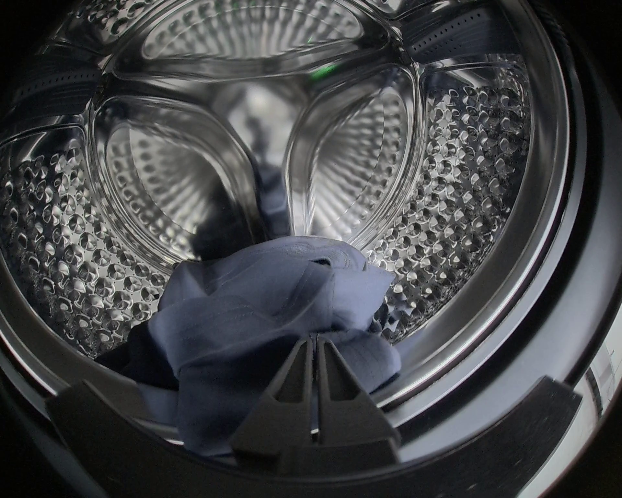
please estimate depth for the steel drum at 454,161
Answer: 17.2 centimetres
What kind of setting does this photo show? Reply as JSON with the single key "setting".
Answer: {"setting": "inside of a front-loading laundry machine"}
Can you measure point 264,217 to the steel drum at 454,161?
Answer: 28.0 centimetres
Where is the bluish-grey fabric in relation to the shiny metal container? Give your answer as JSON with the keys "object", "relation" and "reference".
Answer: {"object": "bluish-grey fabric", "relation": "in", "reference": "shiny metal container"}
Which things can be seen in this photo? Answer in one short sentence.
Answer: A bluish-grey cloth, a shiny metal drum and a dark gripper are in view.
